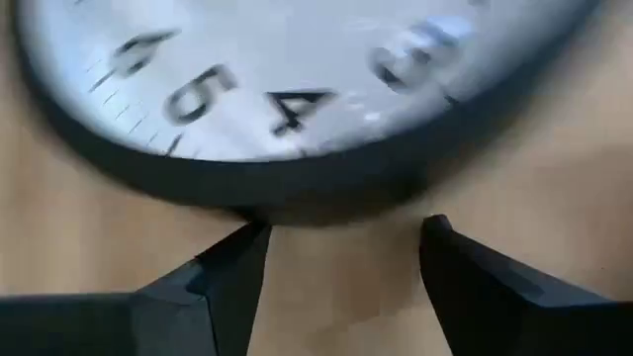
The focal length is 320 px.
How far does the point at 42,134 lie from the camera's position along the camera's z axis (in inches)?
6.13

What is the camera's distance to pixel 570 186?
0.331 feet

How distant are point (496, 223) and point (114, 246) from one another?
0.146 meters

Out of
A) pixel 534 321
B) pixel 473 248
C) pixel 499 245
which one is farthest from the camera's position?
pixel 499 245

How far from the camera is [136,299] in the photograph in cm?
4.3

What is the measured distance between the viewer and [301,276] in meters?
0.115

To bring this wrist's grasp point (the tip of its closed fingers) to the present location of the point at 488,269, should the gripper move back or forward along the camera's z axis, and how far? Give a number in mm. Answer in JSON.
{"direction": "back", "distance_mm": 39}

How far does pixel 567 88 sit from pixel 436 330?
9.1 centimetres

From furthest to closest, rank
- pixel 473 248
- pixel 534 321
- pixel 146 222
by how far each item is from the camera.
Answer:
pixel 146 222 → pixel 473 248 → pixel 534 321

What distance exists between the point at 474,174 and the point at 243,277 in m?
0.080

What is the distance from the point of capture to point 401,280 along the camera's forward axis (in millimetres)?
107

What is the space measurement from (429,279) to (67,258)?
147mm

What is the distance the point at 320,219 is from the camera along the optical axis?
117 mm

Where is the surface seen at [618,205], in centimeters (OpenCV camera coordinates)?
(9.1, 0.8, 9.7)

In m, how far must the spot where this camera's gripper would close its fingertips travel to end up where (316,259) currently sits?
0.016

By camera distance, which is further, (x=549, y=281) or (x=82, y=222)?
(x=82, y=222)

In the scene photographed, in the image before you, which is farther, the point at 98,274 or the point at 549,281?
the point at 98,274

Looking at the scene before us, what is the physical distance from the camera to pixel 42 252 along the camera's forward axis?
0.142 meters

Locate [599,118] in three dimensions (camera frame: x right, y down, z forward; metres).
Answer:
(0.091, -0.020, 0.103)

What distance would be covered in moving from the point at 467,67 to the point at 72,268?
0.177m

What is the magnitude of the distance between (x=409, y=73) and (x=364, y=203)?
50 millimetres

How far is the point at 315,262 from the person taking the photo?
4.50 inches

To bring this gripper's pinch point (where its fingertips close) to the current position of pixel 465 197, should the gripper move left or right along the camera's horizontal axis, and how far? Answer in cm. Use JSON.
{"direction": "right", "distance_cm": 3.9}

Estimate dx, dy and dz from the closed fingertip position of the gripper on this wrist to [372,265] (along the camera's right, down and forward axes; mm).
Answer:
(8, 11, 1)

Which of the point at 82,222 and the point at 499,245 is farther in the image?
the point at 82,222

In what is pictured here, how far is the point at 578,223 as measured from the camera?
9.9 centimetres

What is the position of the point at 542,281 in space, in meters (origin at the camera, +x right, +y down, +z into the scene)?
(0.046, 0.021, 0.065)
